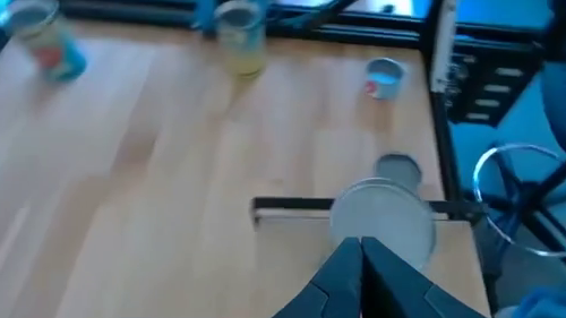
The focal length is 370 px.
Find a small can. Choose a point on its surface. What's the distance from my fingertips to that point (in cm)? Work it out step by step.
Where the fingertips would meet: pixel (357, 253), depth ≈ 11.0 cm
Small can: pixel (32, 20), depth ≈ 51.9 cm
Forward = object depth - fingertip depth = 51.9 - 11.0 = 40.9 cm
Right of the fingertips ≈ -42.7 cm
Down from the fingertips ≈ -26.1 cm
Total distance = sqrt(forward^2 + right^2 + down^2) = sqrt(40.9^2 + (-42.7)^2 + (-26.1)^2) = 64.6 cm
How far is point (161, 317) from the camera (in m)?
0.420
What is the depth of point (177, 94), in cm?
58.7
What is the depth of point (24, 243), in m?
0.446
